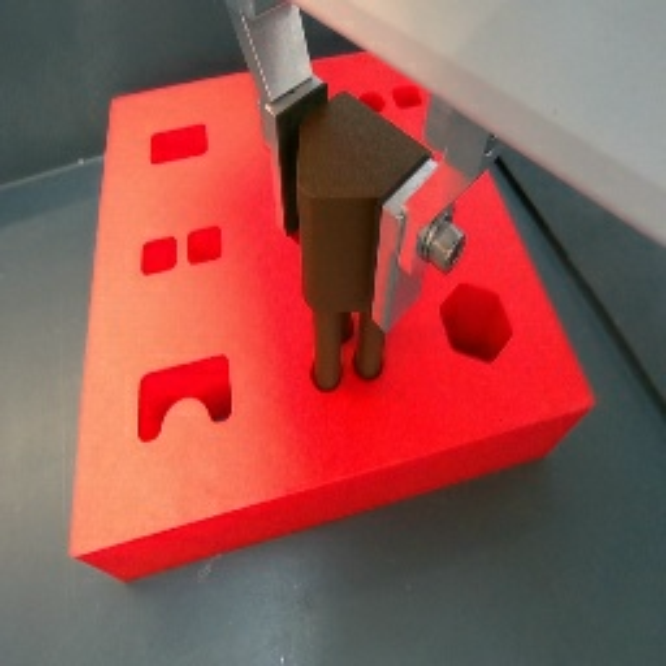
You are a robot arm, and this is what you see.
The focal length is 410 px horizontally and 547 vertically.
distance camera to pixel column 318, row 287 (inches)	5.5
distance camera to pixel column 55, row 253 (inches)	11.2
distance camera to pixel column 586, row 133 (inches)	2.4
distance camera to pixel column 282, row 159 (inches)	5.5
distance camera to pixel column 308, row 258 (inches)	5.2
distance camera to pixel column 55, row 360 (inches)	9.8
